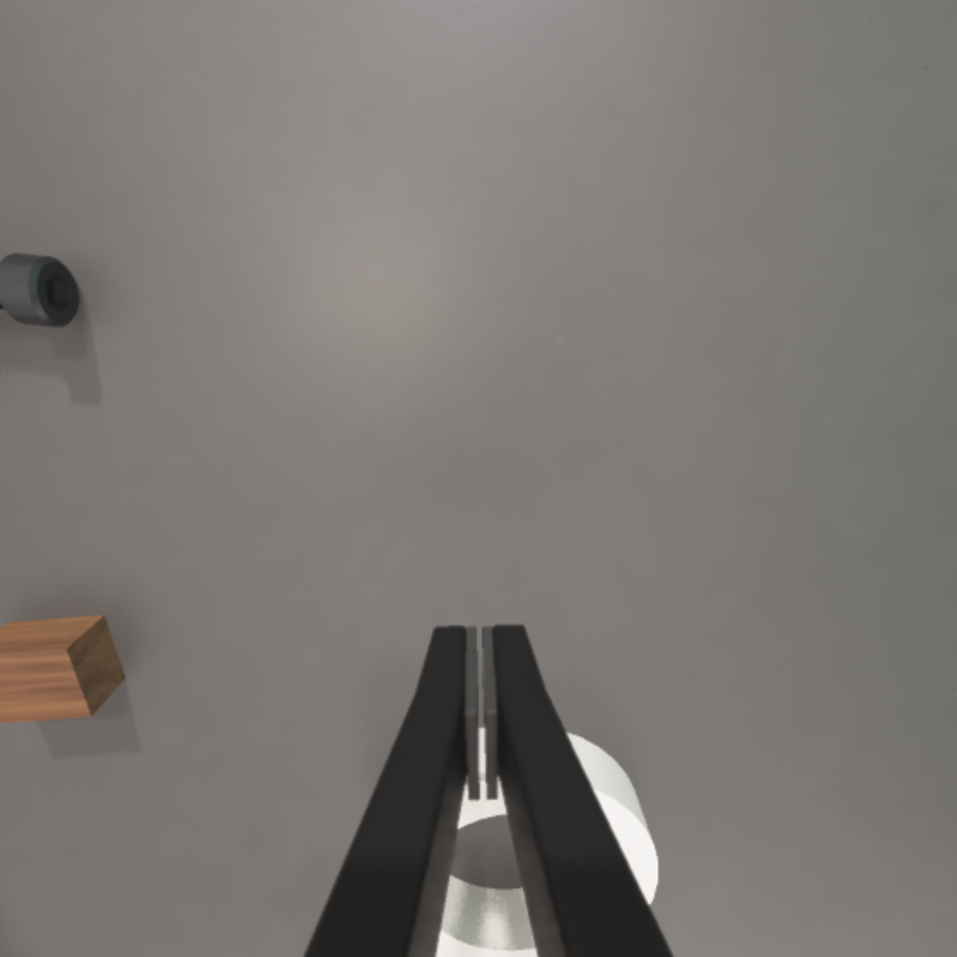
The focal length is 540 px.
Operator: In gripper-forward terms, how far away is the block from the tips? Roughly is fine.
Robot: Roughly 5 cm ahead of the tips.
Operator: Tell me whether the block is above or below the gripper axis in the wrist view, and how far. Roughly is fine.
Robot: I'd say 4 cm down.
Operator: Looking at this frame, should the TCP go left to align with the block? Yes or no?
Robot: yes
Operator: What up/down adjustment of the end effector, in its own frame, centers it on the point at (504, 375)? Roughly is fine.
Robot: 5 cm up in the wrist view.
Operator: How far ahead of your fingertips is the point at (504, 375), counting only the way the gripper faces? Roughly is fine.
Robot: The point at (504, 375): 8 cm.
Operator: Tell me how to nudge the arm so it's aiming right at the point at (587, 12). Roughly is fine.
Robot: Just 3 cm to the right and 14 cm up.
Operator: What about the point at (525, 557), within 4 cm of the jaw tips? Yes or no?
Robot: no
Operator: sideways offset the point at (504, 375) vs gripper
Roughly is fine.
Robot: Close to 1 cm to the right.
